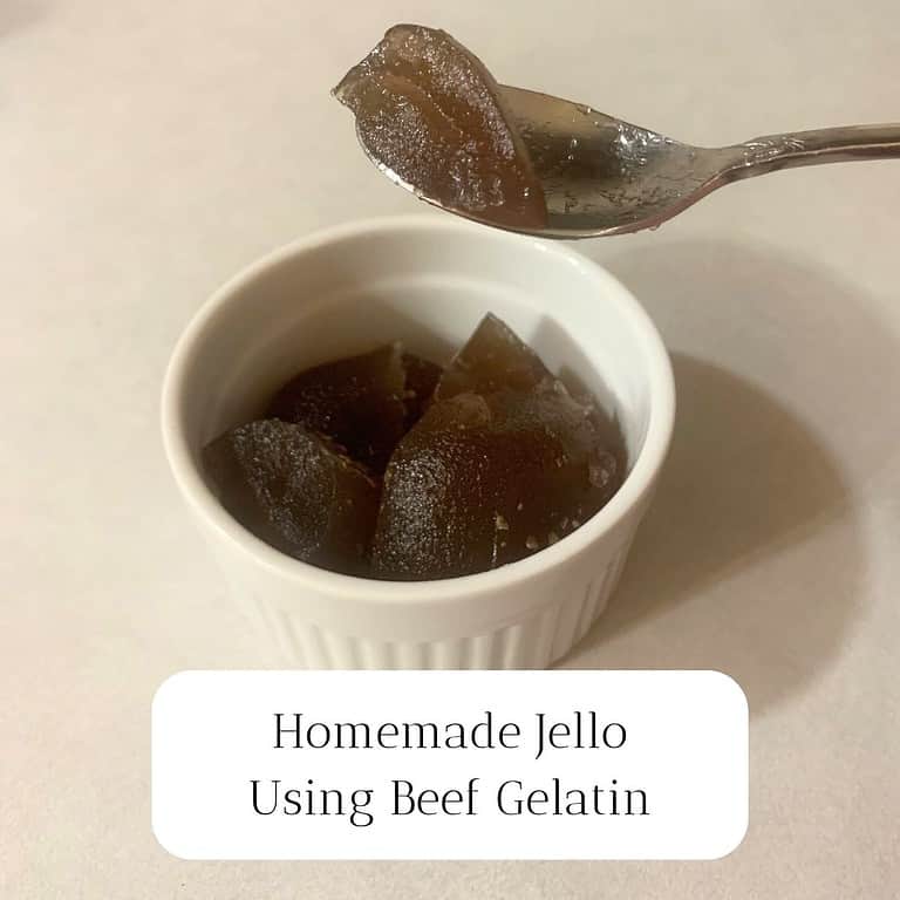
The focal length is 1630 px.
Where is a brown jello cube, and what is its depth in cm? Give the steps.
Position in the image: (490, 482)
Opposite edges: (373, 545), (598, 428)
Size in pixels = √((598 − 373)² + (545 − 428)²) = 254 px
Real size ≈ 4.1 cm
Depth = focal length × real size / size in pixels = 1630 × 4.1 / 254 = 26.3 cm
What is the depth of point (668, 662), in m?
0.283
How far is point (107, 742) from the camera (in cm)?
27.7
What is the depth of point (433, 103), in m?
0.265
